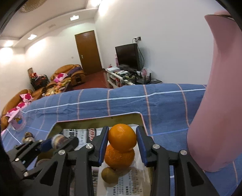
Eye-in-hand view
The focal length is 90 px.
The camera sees the smooth orange at (122, 138) at a depth of 0.097 metres.
The distance from the camera to pixel (118, 30) is 1.742 metres.
The estimated depth of pixel (84, 41) from the camera is 3.444 metres.
The small brown-green fruit at (109, 174) appears at a camera distance of 0.096 metres.
